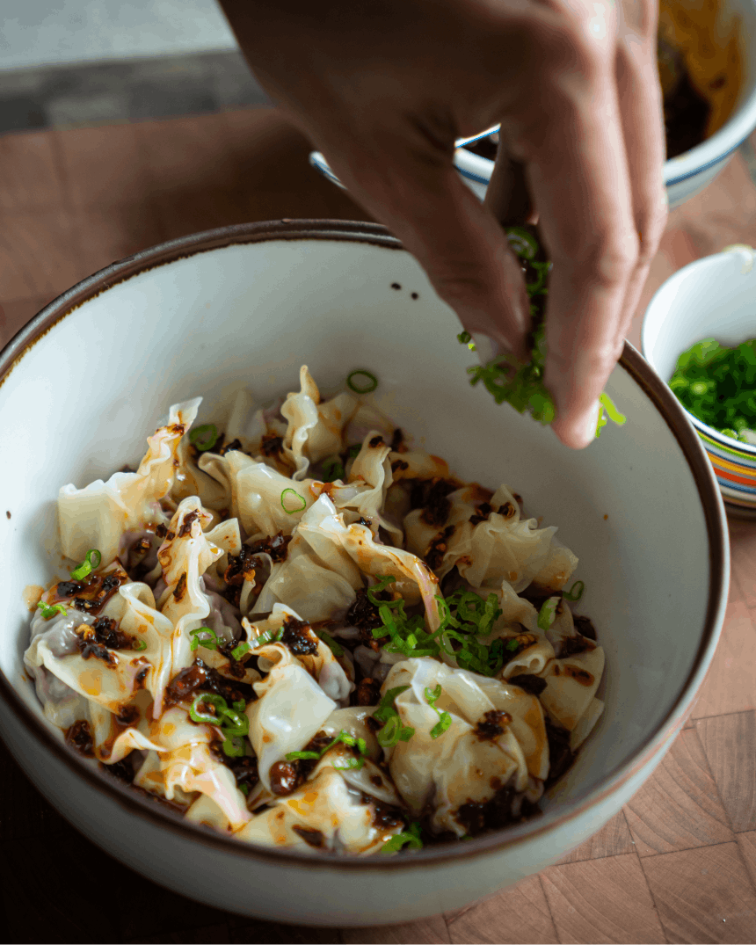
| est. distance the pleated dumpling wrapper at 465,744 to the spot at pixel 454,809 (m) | 0.016 |
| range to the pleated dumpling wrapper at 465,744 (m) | 0.313 |
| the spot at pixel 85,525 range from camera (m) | 0.346 |
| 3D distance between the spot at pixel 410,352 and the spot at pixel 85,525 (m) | 0.111 |
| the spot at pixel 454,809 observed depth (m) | 0.305 |
